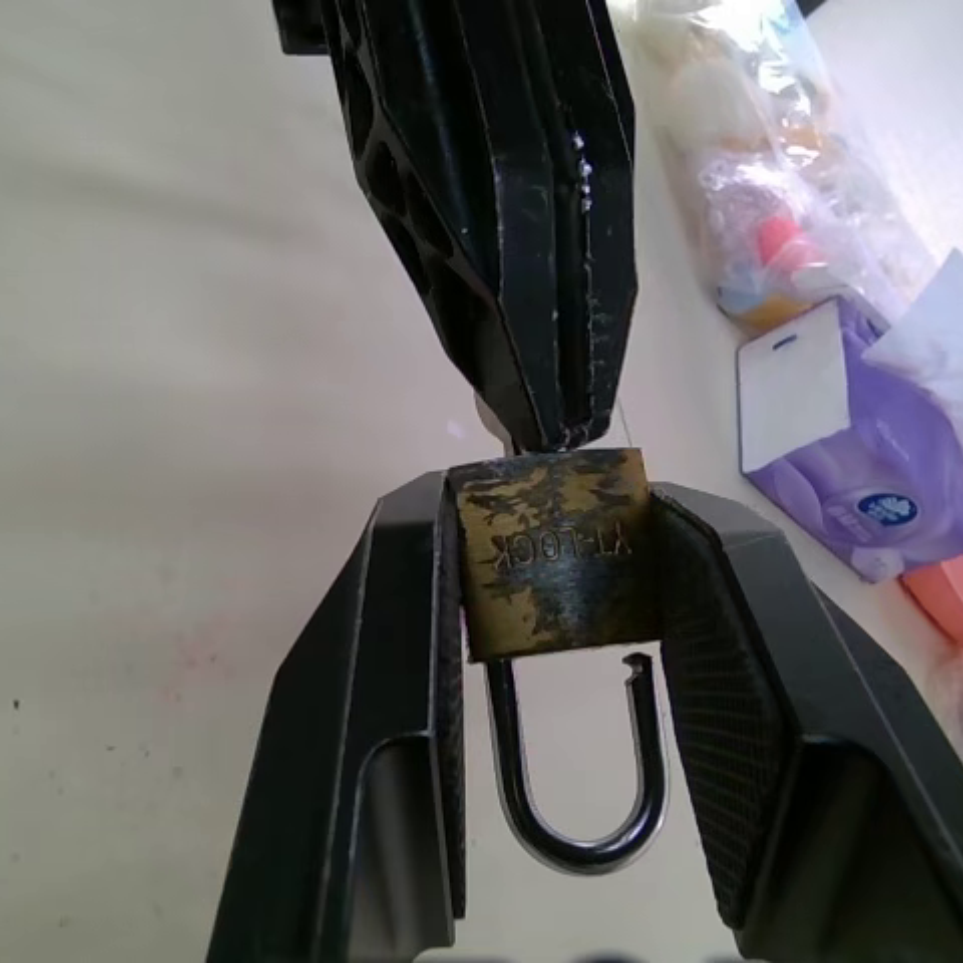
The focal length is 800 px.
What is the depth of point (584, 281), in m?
0.096
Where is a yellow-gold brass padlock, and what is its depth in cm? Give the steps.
Pixel: (558, 546)
Endpoints: (545, 455), (567, 648)
Size in pixels = sqrt((567 - 545)^2 + (648 - 455)^2) = 194 px
Actual size ≈ 2.2 cm
Distance = focal length * actual size / size in pixels = 800 * 2.2 / 194 = 9.1 cm
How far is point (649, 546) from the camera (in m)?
0.091
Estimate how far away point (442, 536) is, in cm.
8.1
